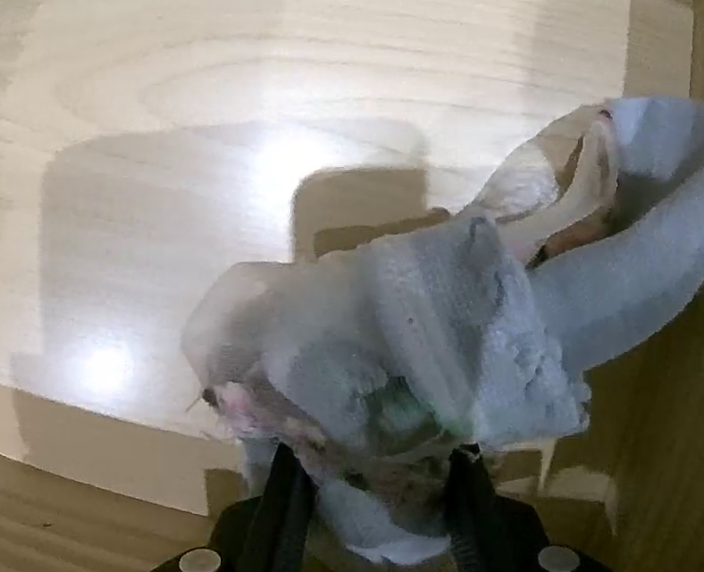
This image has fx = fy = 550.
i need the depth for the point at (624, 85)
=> Roughly 118 mm.
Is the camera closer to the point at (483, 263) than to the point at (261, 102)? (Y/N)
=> Y.
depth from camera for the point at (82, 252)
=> Roughly 136 mm.
